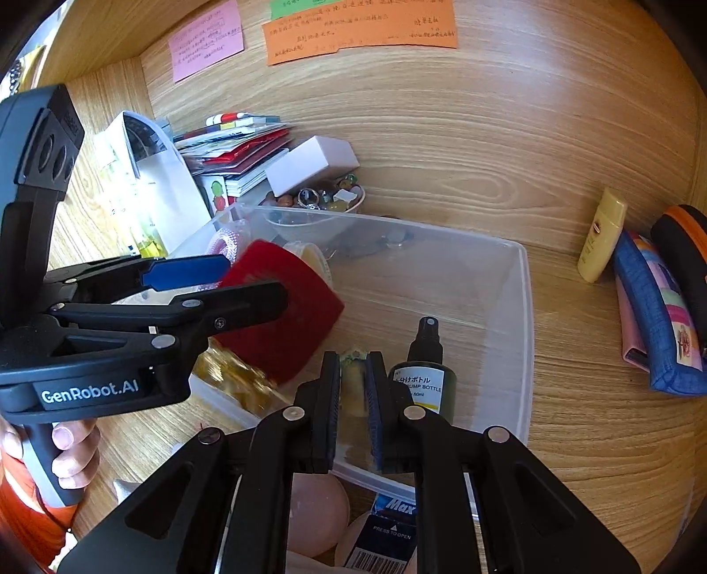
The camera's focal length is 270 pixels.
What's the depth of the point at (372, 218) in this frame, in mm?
192 mm

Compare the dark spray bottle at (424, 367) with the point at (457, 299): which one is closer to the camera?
the dark spray bottle at (424, 367)

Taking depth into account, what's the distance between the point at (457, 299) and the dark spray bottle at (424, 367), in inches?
3.7 in

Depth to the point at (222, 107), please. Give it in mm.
279 mm

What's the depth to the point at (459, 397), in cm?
16.3 cm

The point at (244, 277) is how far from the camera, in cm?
13.6 cm

